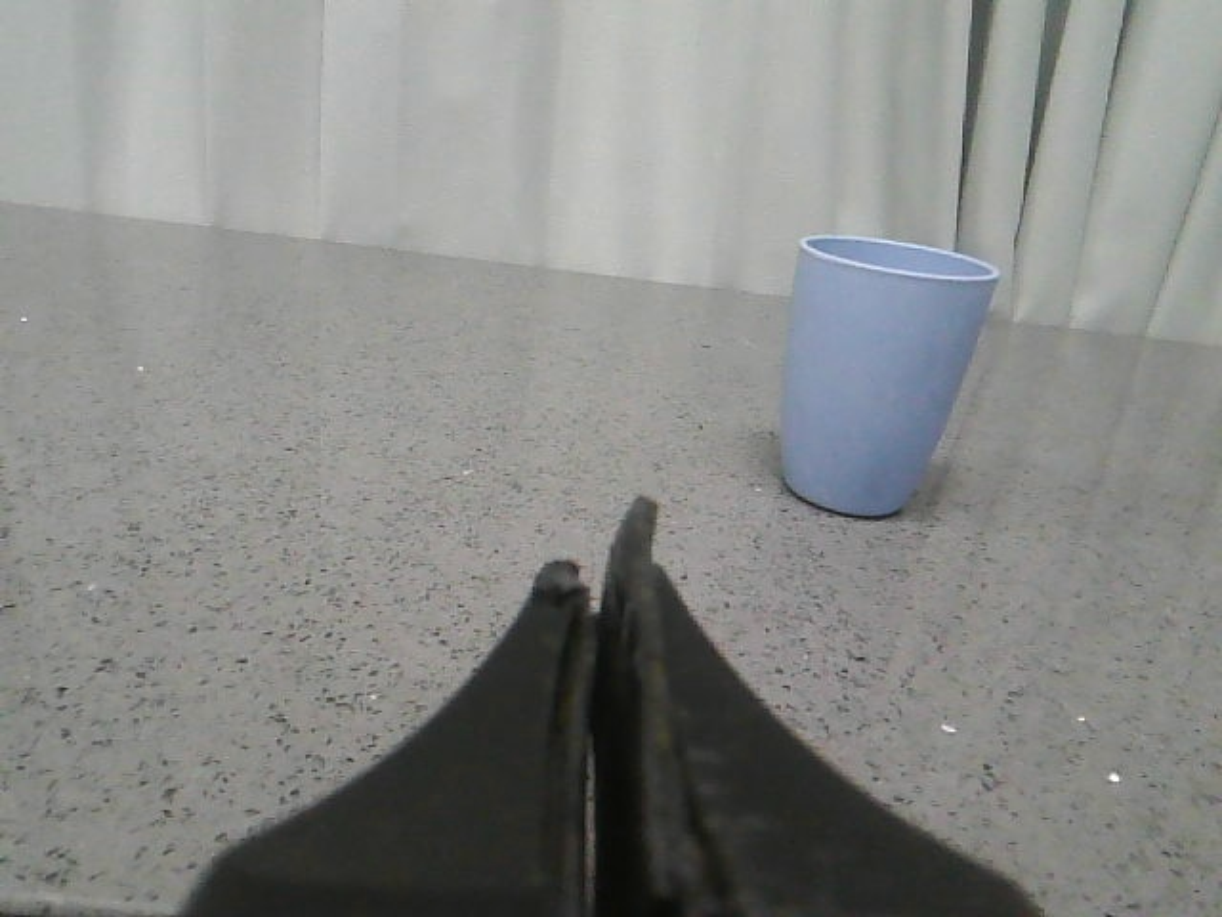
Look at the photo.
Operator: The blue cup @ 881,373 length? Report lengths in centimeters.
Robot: 12.2 cm, roughly.
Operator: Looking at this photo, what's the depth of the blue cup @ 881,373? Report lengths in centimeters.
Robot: Close to 36.0 cm.
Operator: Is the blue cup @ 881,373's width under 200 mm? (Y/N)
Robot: Y.
